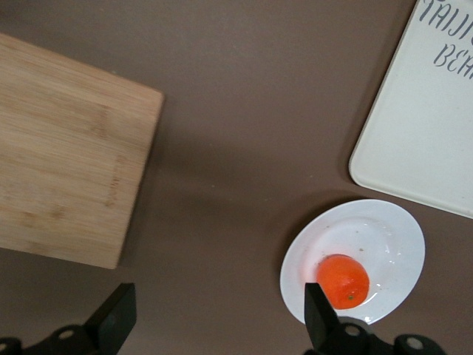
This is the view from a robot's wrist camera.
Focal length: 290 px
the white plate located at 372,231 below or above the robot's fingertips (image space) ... Above
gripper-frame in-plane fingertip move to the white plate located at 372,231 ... Right 21.3 centimeters, down 3.9 centimeters
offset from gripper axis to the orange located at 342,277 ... Right 15.5 centimeters, down 9.4 centimeters
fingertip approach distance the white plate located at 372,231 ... 26.9 centimeters
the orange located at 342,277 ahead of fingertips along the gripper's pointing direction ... 22.8 centimeters
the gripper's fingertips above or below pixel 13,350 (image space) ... Above
